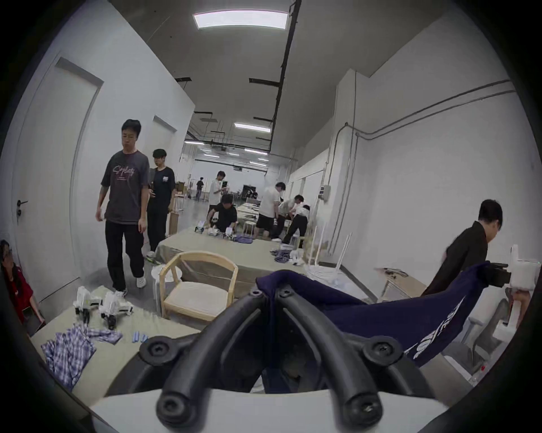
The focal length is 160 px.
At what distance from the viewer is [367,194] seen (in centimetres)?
297.7

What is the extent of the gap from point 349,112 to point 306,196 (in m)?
3.014

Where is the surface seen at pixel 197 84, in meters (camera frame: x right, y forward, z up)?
(-2.693, 4.144, 4.836)

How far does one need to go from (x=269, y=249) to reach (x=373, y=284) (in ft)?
6.427

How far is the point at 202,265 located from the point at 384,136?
3.928m

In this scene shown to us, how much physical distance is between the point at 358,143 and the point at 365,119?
0.730 meters

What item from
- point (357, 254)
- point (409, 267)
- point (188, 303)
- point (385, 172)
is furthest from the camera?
point (357, 254)

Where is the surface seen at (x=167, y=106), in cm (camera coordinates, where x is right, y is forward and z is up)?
(-182.9, 200.4, 196.7)

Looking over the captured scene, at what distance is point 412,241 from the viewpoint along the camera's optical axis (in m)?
1.697

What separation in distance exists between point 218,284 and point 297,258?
1.088m

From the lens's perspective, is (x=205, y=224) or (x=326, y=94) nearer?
(x=205, y=224)

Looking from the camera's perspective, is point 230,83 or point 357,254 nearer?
point 357,254

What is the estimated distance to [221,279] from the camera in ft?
5.603

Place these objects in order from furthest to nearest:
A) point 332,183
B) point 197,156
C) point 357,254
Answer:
point 197,156 > point 332,183 > point 357,254

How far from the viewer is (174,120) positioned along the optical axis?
2.413m

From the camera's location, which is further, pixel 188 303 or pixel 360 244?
pixel 360 244

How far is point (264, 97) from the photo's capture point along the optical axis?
4.771 metres

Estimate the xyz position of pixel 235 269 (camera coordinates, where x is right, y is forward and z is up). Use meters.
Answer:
(-0.279, 1.209, -0.417)

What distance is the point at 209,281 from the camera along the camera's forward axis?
1695 mm

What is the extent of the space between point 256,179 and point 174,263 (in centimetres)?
647.6

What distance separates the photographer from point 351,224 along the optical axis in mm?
3291

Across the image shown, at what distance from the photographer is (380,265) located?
225.9cm

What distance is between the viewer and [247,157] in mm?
7039
